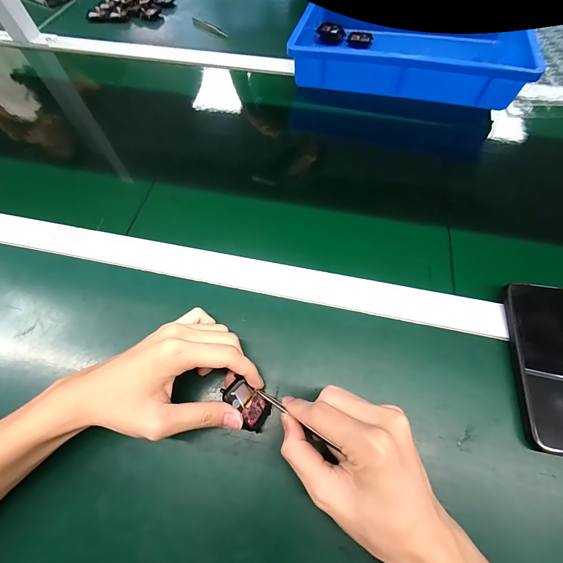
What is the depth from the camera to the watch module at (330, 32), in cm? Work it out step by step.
Edge pixels: (316, 33), (345, 33)
True size across the line of sight: about 5.8 cm
Apparent size = 345 - 316 = 29 px
Focal length: about 280 px
Depth = focal length * true size / apparent size = 280 * 5.8 / 29 = 56.0 cm
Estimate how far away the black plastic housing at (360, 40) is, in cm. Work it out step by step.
Edge pixels: (346, 39), (372, 39)
True size across the line of sight: about 5.1 cm
Apparent size = 372 - 346 = 26 px
Depth = focal length * true size / apparent size = 280 * 5.1 / 26 = 54.9 cm
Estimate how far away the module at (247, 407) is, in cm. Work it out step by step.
Edge pixels: (220, 389), (262, 429)
True size across the line of sight: about 5.3 cm
Apparent size = sqrt((262 - 220)^2 + (429 - 389)^2) = 58 px
Depth = focal length * true size / apparent size = 280 * 5.3 / 58 = 25.6 cm
